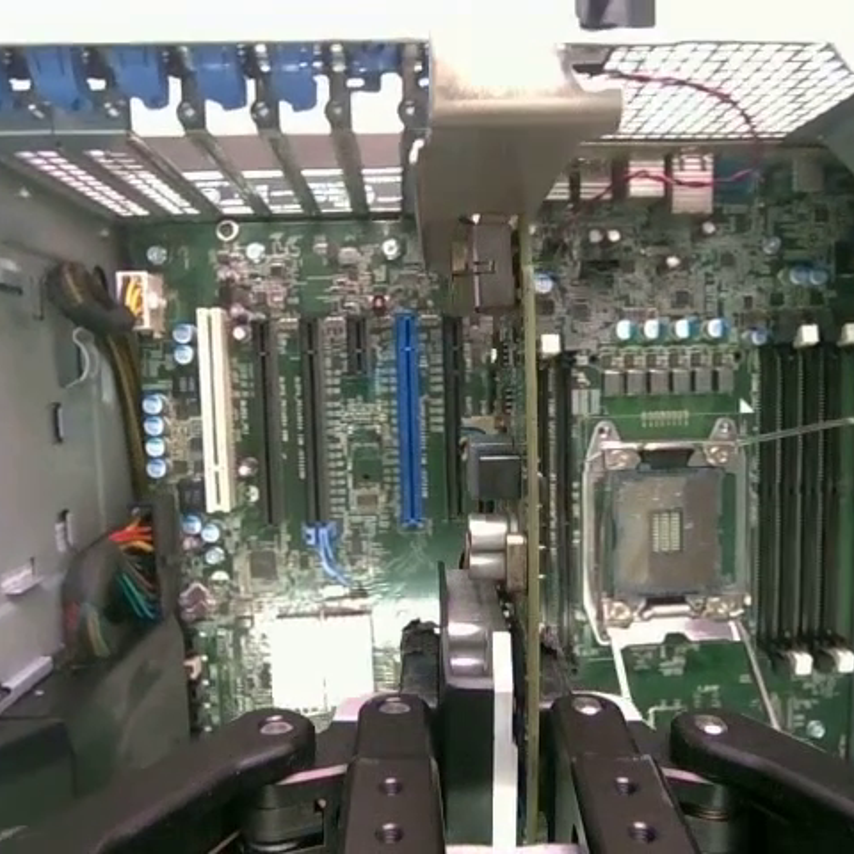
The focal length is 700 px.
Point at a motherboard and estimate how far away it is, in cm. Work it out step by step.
Location: (319, 383)
Edges: (147, 447), (852, 458)
Span in pixels = √((852 − 147)² + (458 − 447)²) = 705 px
True span ≈ 31.5 cm
Distance = focal length × true span ÷ span in pixels = 700 × 31.5 ÷ 705 = 31.3 cm
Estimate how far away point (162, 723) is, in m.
0.264
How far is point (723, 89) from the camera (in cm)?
21.7
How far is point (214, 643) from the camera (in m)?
0.312
